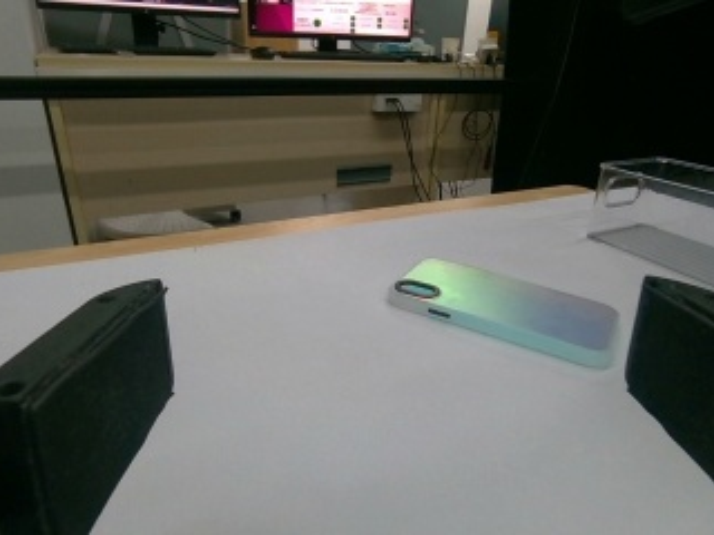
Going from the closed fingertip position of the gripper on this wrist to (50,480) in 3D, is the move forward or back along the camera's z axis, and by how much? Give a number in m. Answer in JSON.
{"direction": "back", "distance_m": 0.056}

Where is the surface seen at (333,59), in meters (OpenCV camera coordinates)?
(-0.084, -0.745, 1.717)

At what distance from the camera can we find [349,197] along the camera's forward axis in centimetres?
168.2

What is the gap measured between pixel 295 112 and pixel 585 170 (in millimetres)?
889

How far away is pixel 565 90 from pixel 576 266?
4.071ft

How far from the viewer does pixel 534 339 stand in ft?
0.972

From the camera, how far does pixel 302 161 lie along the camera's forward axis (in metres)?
1.537

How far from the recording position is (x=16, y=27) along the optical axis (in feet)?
3.457

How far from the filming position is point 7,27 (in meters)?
1.046

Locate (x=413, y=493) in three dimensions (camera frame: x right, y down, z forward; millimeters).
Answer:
(23, 91, 195)

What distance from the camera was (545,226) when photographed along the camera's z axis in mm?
515

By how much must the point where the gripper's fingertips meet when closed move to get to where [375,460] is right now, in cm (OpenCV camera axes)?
(0.0, 7.7, 9.7)

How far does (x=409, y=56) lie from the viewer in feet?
5.882

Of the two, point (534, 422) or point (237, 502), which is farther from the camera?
point (534, 422)

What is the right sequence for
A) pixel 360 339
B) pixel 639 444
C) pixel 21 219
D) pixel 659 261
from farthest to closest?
pixel 21 219, pixel 659 261, pixel 360 339, pixel 639 444

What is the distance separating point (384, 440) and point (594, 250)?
12.99 inches

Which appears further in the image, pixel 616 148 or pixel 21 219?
pixel 616 148

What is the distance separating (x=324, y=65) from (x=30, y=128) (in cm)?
79.5

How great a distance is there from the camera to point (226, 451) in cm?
21.1

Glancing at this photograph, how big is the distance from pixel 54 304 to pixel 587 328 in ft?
1.145

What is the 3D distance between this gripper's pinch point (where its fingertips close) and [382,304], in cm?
23.0

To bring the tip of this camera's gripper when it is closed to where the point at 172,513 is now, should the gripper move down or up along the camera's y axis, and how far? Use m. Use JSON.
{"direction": "down", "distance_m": 0.087}

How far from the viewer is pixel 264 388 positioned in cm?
25.2

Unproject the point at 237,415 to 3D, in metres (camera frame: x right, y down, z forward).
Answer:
(-0.058, 0.072, 0.232)

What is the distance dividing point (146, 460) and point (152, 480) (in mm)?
12

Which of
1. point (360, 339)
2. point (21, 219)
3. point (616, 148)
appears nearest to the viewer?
point (360, 339)

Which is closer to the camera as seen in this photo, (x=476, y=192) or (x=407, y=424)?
(x=407, y=424)
